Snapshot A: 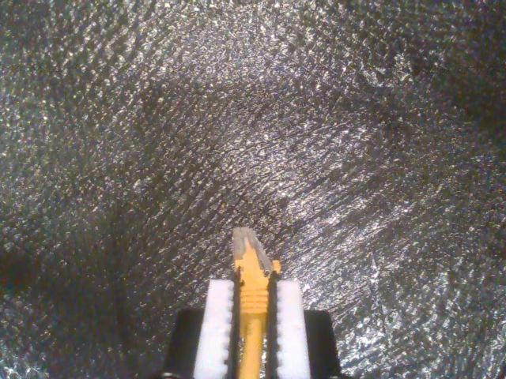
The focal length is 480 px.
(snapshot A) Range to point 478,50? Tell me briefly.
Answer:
It's roughly 328mm from the lens.
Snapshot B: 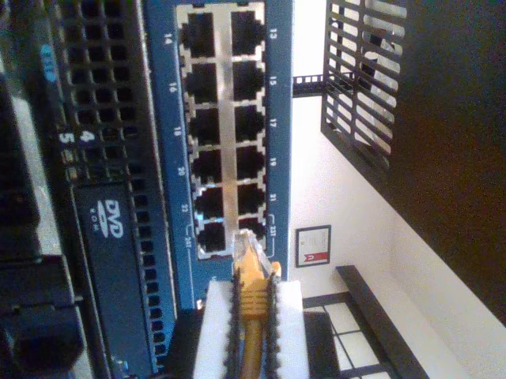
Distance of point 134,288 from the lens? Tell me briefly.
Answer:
It's 164mm away.
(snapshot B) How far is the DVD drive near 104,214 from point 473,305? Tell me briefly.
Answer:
I get 3286mm.
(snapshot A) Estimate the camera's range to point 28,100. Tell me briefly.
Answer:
That's 316mm.
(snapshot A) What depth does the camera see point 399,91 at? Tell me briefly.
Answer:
About 327mm from the camera.
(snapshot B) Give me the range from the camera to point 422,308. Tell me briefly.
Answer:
About 3762mm.
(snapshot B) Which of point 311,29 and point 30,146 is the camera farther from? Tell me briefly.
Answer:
Point 311,29 is deeper.
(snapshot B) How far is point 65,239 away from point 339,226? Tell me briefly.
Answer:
I'd say 4224mm.
